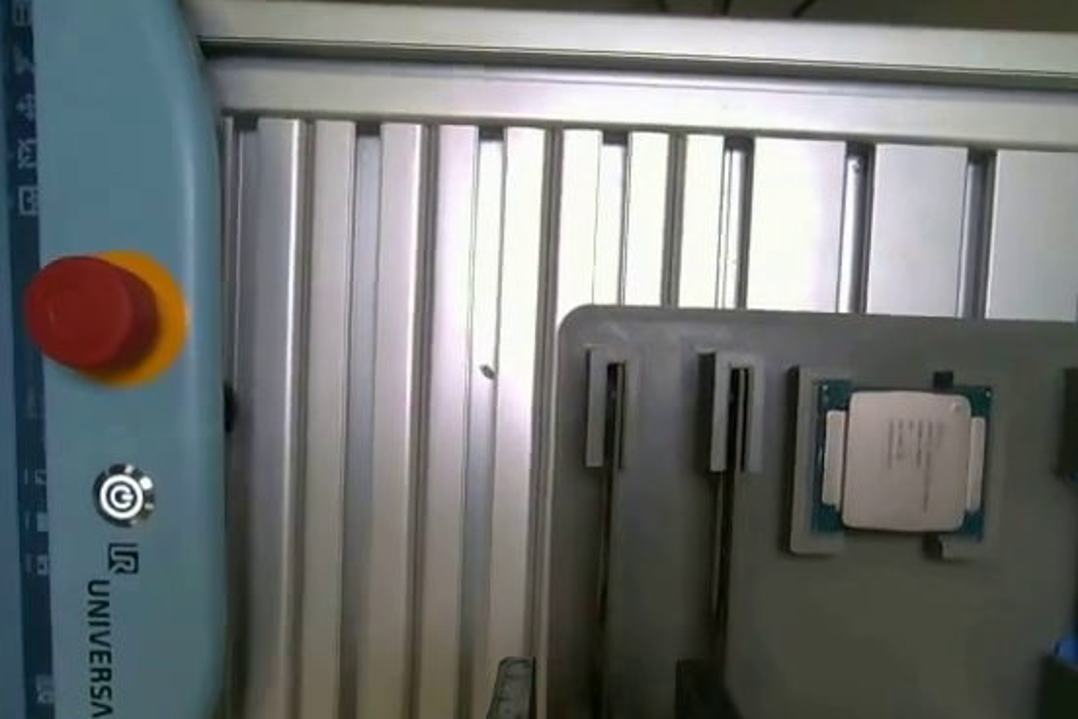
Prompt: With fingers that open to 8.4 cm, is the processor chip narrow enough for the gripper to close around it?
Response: Yes

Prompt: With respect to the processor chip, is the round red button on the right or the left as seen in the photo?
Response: left

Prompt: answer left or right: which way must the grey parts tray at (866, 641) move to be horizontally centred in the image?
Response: left

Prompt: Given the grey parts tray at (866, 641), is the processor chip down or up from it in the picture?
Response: up

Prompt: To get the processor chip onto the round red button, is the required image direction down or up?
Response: up

